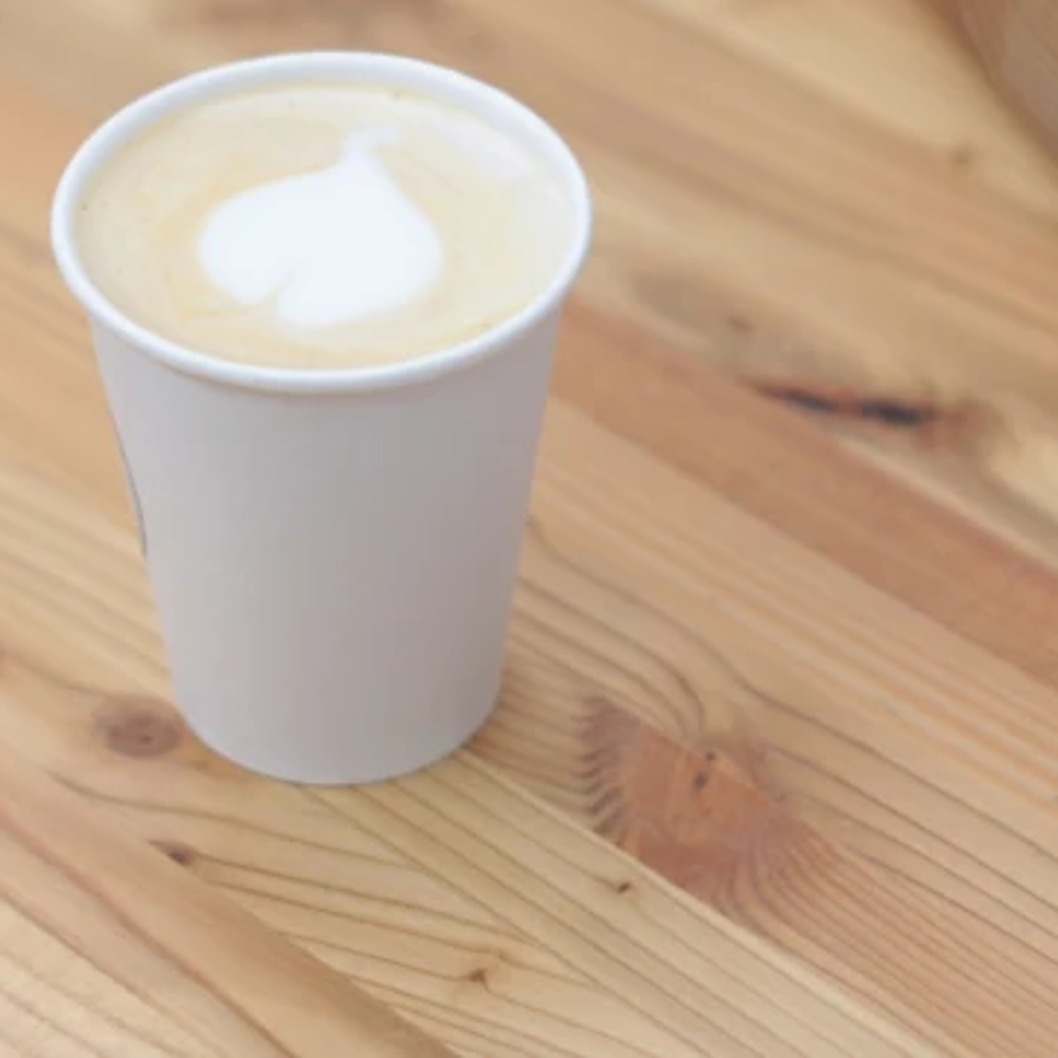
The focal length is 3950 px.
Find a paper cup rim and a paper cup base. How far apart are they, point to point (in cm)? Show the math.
Paper cup rim: at (320, 71), depth ≈ 61.0 cm
Paper cup base: at (340, 764), depth ≈ 62.4 cm
Offset in the image plane ≈ 10.9 cm
Depth offset = 62.4 - 61.0 = 1.4 cm
Straight-line distance = √(offset in the image plane² + depth offset²) = √(10.9² + 1.4²) = 11.0 cm
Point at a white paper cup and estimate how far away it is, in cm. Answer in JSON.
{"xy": [331, 492], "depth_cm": 57.1}
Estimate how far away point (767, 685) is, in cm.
64.0
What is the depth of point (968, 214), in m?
0.73
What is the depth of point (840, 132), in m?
0.75
